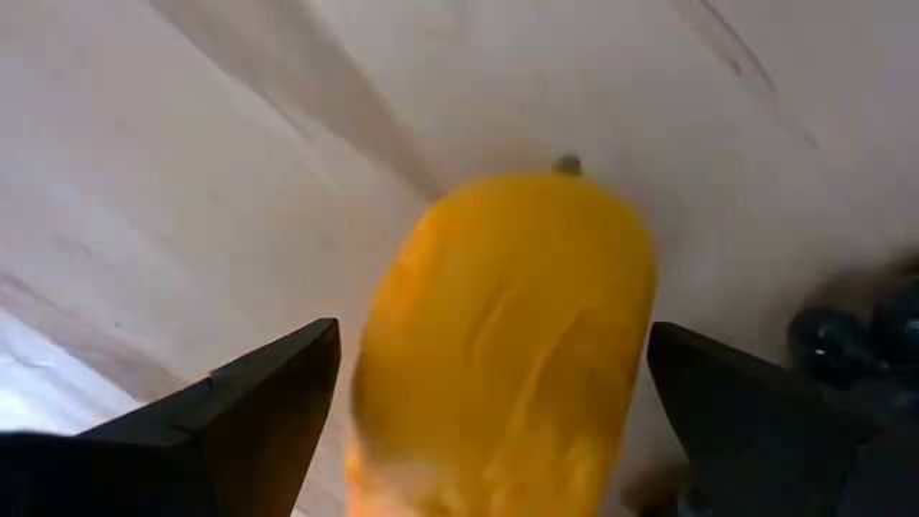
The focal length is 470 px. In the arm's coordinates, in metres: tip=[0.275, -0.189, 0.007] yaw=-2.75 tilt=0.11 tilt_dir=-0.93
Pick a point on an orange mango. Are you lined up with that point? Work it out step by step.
Orange mango: at (503, 338)
Where the gripper would land: (505, 343)
Offset right in the image ≈ -0.002 m
Offset up in the image ≈ 0.011 m
Image right, in the arm's axes = (cos(yaw), sin(yaw)) = (cos(-2.75), sin(-2.75)) = (-0.924, -0.382)
Image up, in the arm's axes = (-sin(yaw), cos(yaw)) = (0.382, -0.924)
Move = offset right · image right + offset up · image up = -0.002 · (-0.924, -0.382) + 0.011 · (0.382, -0.924) = (0.006, -0.009) m
New position = tip + move = (0.275, -0.189) + (0.006, -0.009) = (0.281, -0.198) m
Length of the move = √(0.006² + (-0.009)²) = 0.011 m
Lined up (within 0.02 m)? 0.011 < 0.02, so yes
